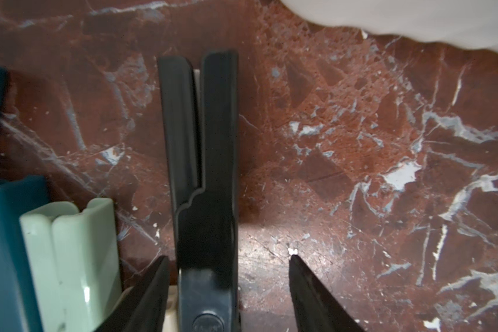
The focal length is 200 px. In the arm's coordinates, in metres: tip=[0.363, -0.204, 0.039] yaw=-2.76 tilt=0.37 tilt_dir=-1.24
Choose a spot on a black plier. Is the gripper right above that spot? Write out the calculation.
Black plier: at (203, 162)
Where the gripper would land: (228, 265)
Offset right in the image ≈ -0.011 m
Offset up in the image ≈ 0.048 m
Image right, in the arm's axes = (cos(yaw), sin(yaw)) = (cos(-2.76), sin(-2.76)) = (-0.928, -0.372)
Image up, in the arm's axes = (-sin(yaw), cos(yaw)) = (0.372, -0.928)
Move = offset right × image right + offset up × image up = -0.011 × (-0.928, -0.372) + 0.048 × (0.372, -0.928) = (0.028, -0.040) m
Target = tip + move = (0.363, -0.204) + (0.028, -0.040) = (0.391, -0.244) m
Distance to move = √(0.028² + (-0.040)²) = 0.049 m
Lined up (within 0.02 m)? 0.049 ≥ 0.02, so no
